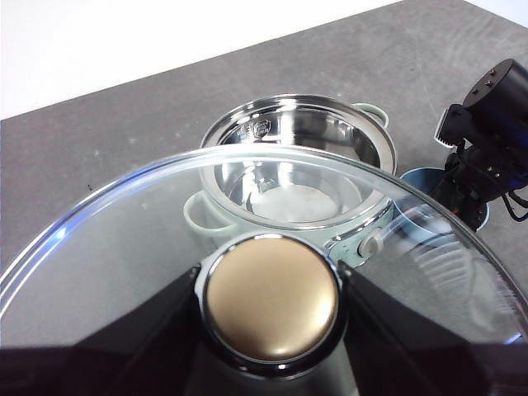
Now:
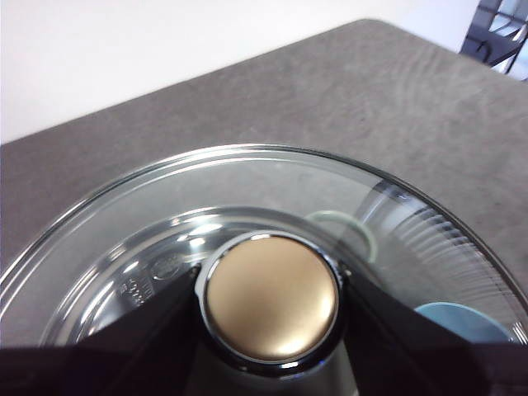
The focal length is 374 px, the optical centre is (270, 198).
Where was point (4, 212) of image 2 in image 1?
[156, 114]
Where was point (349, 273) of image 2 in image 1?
on the gripper
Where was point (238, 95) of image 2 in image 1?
[315, 49]
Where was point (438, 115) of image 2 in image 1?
[478, 69]
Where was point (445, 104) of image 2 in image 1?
[487, 61]
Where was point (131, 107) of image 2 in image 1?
[236, 55]
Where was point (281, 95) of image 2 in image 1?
[349, 50]
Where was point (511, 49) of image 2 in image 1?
out of view
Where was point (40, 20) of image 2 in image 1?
out of view
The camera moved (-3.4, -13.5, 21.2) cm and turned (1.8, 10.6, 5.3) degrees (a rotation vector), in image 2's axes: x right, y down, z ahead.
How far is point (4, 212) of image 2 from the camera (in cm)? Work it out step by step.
Same point in image 1: (156, 114)
Lens distortion: small
With the camera's turn undone = (156, 114) rotated by (-1.8, -10.6, -5.3) degrees = (68, 135)
Parallax in y = 135 - 212 = -77 px
Pixels from centre = 135 - 198 = -63 px
Depth = (focal length * move down - pixels from centre * move ahead) / parallax = (374 * (-13.5) - (-63) * 21.2) / (-77) = (-5049 - (-1335.6)) / (-77) = -3713.4 / (-77) = 48.2 cm
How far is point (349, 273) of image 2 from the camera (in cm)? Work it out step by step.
Same point in image 1: it moves with the camera, so can't triangulate
Estimated depth ≈ 11.9 cm
